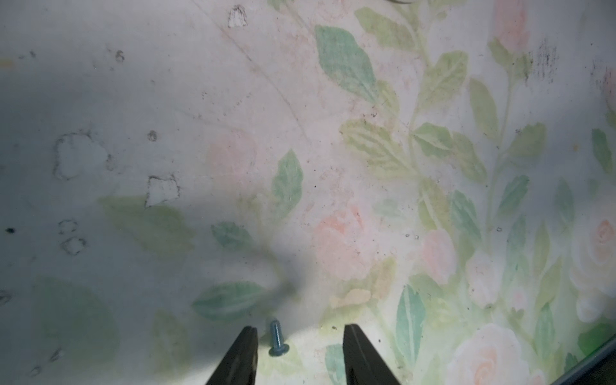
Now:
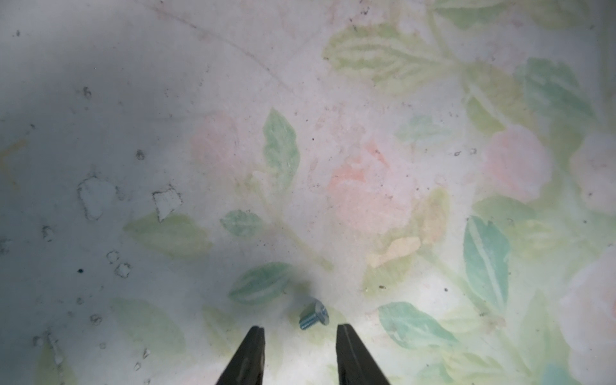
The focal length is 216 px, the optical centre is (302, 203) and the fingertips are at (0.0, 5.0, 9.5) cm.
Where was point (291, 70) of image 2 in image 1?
[314, 128]
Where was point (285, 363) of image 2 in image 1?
out of view
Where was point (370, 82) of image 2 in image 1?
[365, 162]
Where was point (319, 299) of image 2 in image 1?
[280, 327]
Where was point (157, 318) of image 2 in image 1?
[93, 313]
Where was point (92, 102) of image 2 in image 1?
[121, 66]
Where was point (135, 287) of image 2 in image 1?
[81, 269]
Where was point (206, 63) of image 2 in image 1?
[249, 90]
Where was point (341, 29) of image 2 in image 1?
[356, 118]
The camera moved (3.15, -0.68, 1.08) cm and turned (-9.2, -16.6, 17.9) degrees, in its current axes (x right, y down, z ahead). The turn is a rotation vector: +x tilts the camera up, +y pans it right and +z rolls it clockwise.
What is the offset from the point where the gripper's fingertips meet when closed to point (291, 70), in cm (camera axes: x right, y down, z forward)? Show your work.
Match in image 1: (314, 128)
Lens distortion: small
Corrected for the turn = (314, 128) rotated by (9.2, 16.6, -17.9) degrees = (349, 72)
Parallax in x = 349 - 291 = 58 px
Pixels from centre = 349 - 302 = 47 px
Depth = (focal length * move right - pixels from centre * move ahead) / parallax = (216 * 3.15 - 47 * 1.08) / 58 = (680.4 - 50.76) / 58 = 629.64 / 58 = 10.9 cm
Right of the camera ≈ -0.6 cm
Down from the camera ≈ -6.3 cm
Offset = (right, down, depth) - fingertips = (-0.6, -6.3, 10.9) - (0.0, 5.0, 9.5) = (-0.6, -11.3, 1.4) cm
Between the fingers? no
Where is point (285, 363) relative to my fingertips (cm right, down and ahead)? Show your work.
Match in image 1: out of view, so can't triangulate
Estimated depth ≈ 12.2 cm
Right of the camera ≈ -1.0 cm
Down from the camera ≈ 8.4 cm
Offset = (right, down, depth) - fingertips = (-1.0, 8.4, 12.2) - (0.0, 5.0, 9.5) = (-1.0, 3.4, 2.7) cm
Between the fingers? no
